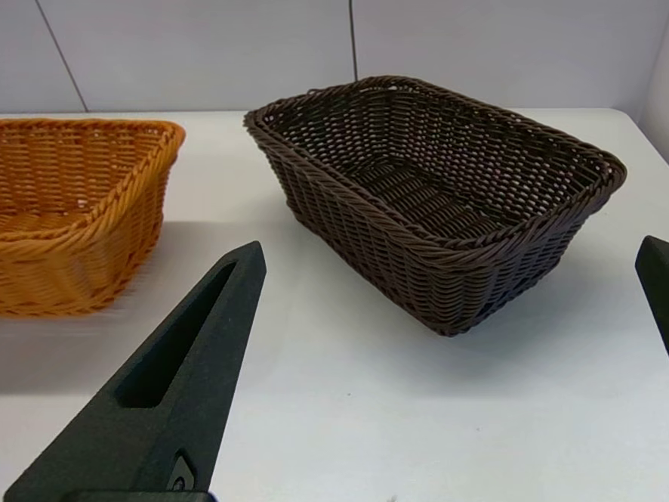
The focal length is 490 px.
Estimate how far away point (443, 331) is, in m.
0.34
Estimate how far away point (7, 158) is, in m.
0.45
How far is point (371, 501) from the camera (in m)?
0.26
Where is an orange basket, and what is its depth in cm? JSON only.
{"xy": [35, 205], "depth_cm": 47.1}
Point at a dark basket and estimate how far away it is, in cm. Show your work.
Location: (434, 182)
Endpoints: (344, 260), (475, 99)
Apparent size = √((475 − 344)² + (260 − 99)²) = 208 px
True size ≈ 19.1 cm
Distance = focal length × true size ÷ apparent size = 490 × 19.1 ÷ 208 = 45.0 cm
